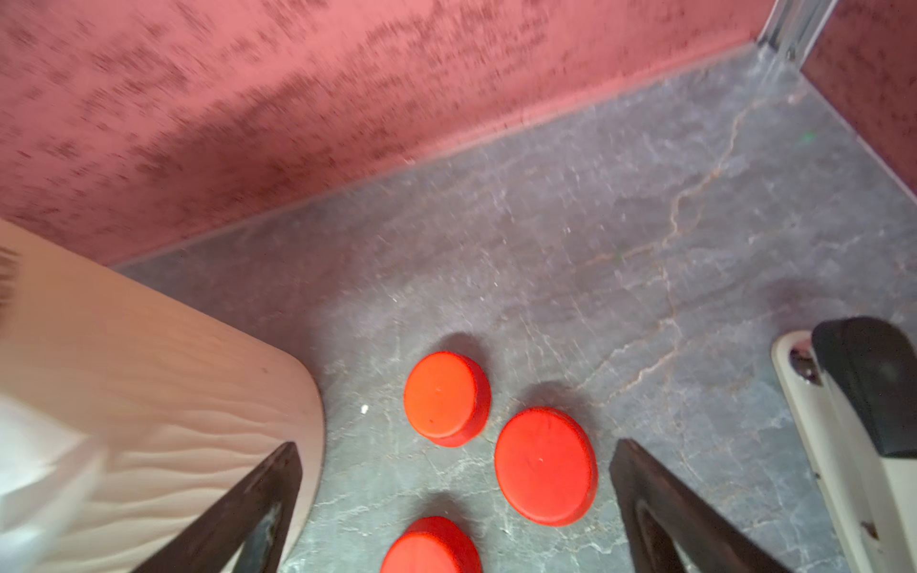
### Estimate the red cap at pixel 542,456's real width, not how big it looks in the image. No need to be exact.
approx. 7cm

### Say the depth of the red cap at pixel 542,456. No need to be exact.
approx. 22cm

